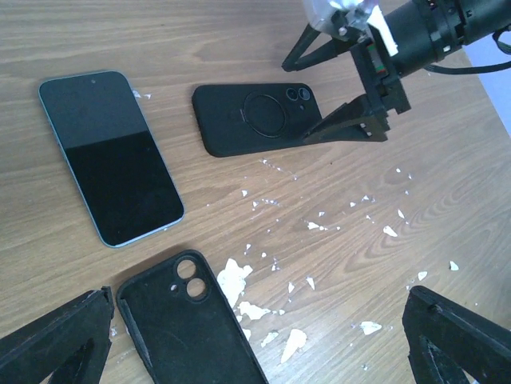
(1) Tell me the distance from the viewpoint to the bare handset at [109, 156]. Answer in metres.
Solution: 0.257 metres
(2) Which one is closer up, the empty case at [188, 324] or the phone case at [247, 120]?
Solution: the empty case
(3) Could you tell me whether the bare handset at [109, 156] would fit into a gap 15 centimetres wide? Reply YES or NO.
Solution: YES
